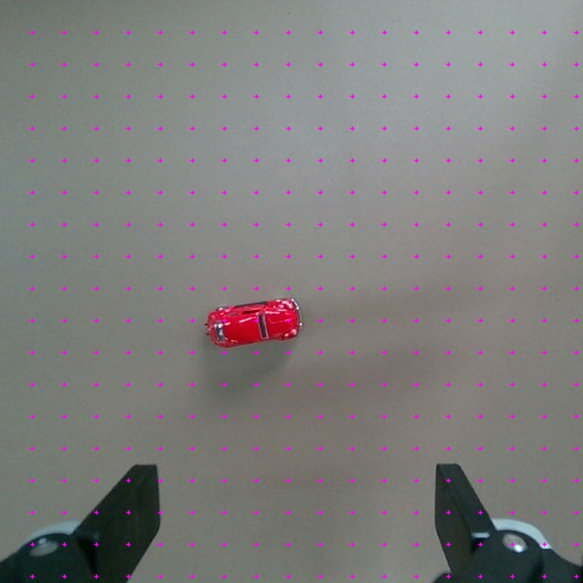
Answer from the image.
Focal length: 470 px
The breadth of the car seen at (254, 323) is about four centimetres.
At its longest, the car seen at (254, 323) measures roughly ten centimetres.
